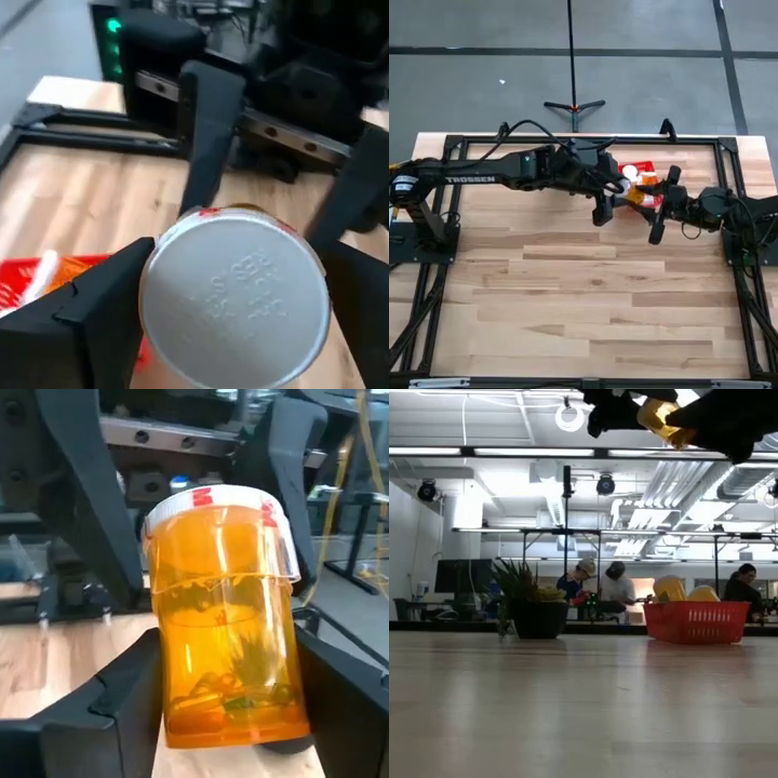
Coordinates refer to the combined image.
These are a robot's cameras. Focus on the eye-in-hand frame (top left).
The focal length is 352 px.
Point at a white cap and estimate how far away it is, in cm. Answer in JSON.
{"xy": [234, 292], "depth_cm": 8.0}
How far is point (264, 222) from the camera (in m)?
0.080
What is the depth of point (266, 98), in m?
0.163
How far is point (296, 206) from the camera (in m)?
0.496
